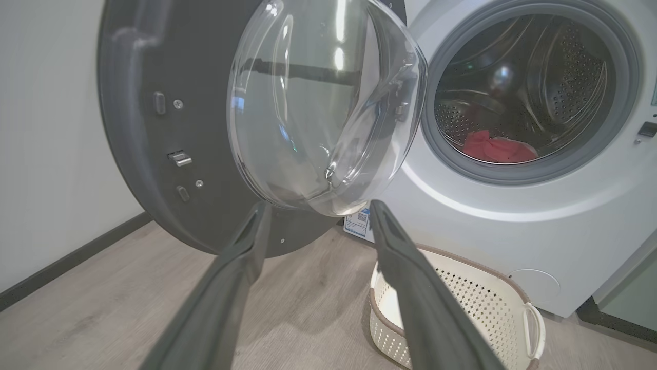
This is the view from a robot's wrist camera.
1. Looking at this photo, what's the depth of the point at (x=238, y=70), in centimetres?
22.1 centimetres, roughly.
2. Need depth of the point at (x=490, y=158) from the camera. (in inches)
Depth: 24.5 inches.
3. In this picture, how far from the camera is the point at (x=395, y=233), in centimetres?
8.2 centimetres, roughly.
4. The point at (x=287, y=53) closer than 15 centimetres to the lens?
Nope.
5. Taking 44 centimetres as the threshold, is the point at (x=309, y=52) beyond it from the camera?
Nope.
